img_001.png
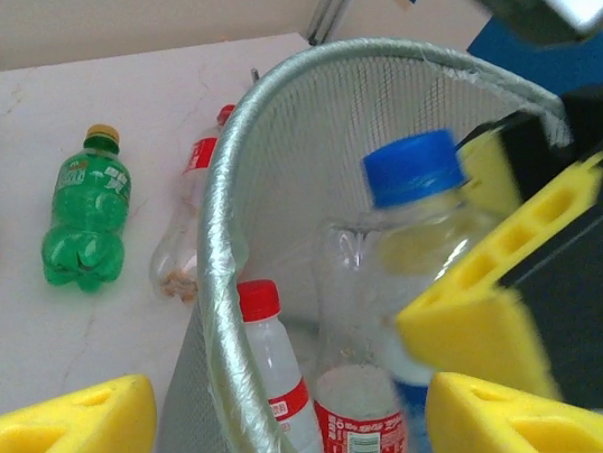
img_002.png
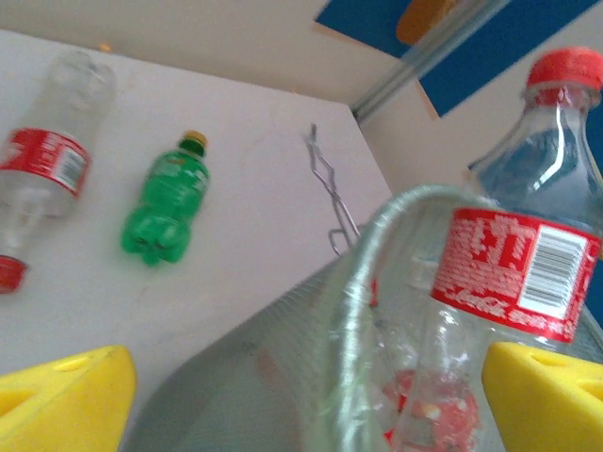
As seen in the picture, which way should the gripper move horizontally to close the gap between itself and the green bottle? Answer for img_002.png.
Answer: left
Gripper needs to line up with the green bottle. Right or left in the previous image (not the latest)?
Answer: left
